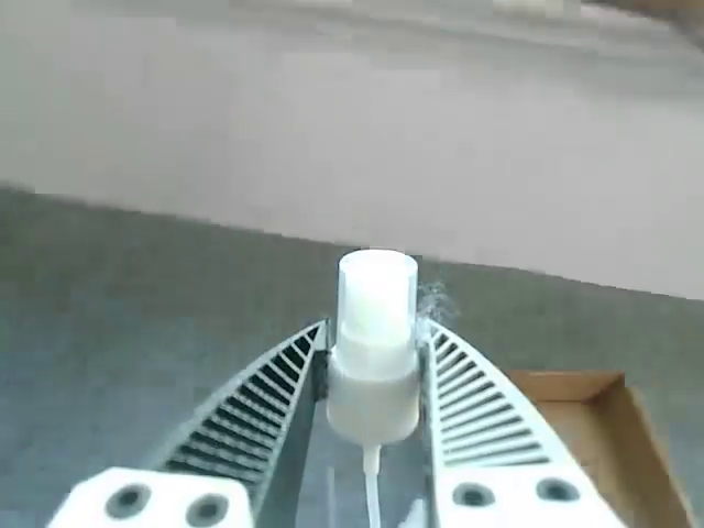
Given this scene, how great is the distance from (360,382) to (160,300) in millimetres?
390

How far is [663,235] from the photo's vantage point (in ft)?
1.556

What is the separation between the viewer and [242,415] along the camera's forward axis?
96 millimetres

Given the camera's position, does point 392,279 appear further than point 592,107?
No

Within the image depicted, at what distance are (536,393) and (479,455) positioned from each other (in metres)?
0.366

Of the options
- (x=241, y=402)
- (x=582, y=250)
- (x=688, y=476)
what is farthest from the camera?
(x=582, y=250)

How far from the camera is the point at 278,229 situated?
21.03 inches

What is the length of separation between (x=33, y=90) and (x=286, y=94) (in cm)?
23.8

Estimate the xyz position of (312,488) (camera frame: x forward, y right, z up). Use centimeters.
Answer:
(36.5, -2.8, -16.4)

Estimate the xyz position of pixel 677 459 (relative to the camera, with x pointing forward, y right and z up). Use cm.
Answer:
(40.2, 26.5, -15.8)

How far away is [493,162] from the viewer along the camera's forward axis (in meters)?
0.441

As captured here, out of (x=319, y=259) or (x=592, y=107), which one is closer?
(x=592, y=107)

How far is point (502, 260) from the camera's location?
52.3 cm

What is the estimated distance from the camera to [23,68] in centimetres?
43.8

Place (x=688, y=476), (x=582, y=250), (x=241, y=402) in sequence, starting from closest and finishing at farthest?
(x=241, y=402)
(x=688, y=476)
(x=582, y=250)

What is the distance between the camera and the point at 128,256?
1.642ft

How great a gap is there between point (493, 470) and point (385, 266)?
2.19 inches

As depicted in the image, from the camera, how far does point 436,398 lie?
9.9 cm

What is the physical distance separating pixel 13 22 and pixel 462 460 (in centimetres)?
49.9

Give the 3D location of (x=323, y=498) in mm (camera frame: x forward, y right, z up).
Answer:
(361, -20, -169)

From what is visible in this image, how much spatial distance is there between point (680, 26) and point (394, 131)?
21.2 cm

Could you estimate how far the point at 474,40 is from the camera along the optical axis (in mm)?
368
